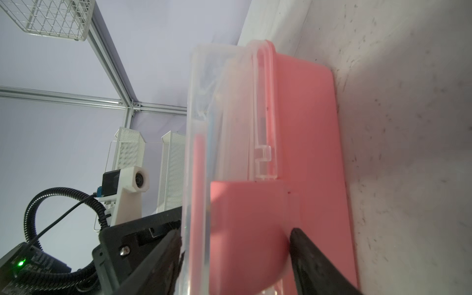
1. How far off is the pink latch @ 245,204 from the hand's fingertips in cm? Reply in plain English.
About 2.6 cm.
